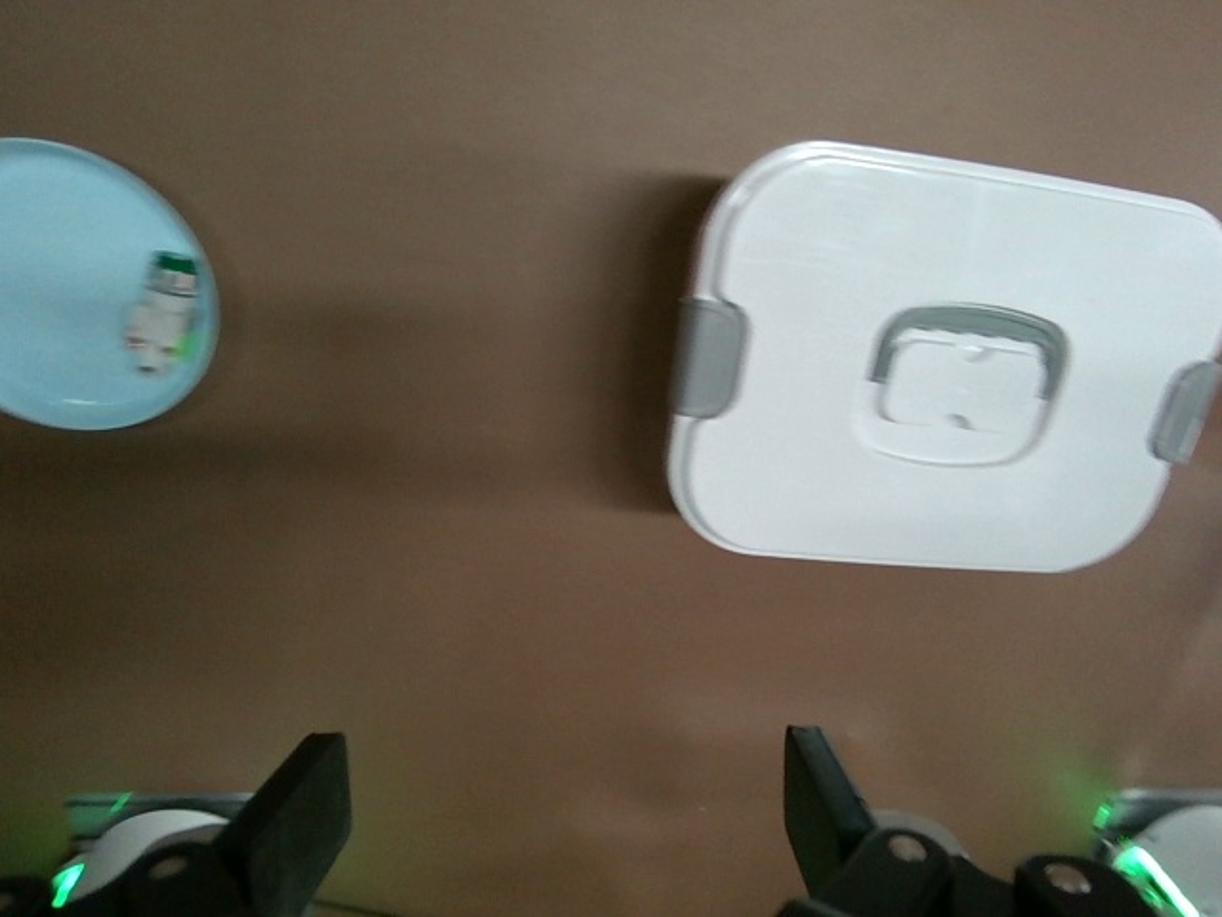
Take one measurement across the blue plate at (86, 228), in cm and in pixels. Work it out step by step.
Actual size ≈ 17.6 cm
Edge pixels: (108, 161), (108, 428)
Size in pixels = 428 - 161 = 267 px
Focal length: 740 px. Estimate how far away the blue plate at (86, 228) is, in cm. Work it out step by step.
Distance = focal length · actual size / size in pixels = 740 · 17.6 / 267 = 48.8 cm
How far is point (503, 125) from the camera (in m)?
0.491
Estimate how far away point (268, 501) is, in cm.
56.1
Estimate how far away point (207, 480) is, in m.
0.549
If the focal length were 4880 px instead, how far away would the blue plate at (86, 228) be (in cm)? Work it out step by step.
Distance = focal length · actual size / size in pixels = 4880 · 17.6 / 267 = 321.7 cm
